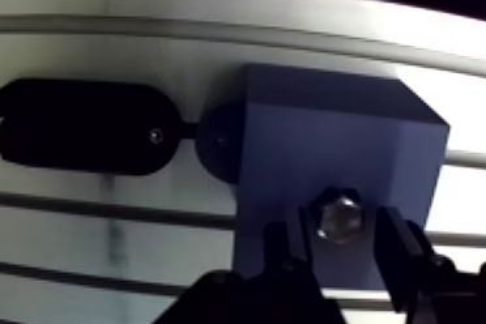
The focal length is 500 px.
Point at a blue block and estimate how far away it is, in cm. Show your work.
Pixel: (342, 132)
Endpoints: (240, 170), (434, 189)
Size in the image = sqrt((434 - 240)**2 + (189 - 170)**2) = 195 px
Actual size ~ 7.3 cm
Distance = focal length * actual size / size in the image = 500 * 7.3 / 195 = 18.7 cm
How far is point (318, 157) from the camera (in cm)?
17.6
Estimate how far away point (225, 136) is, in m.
0.234
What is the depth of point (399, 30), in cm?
22.4
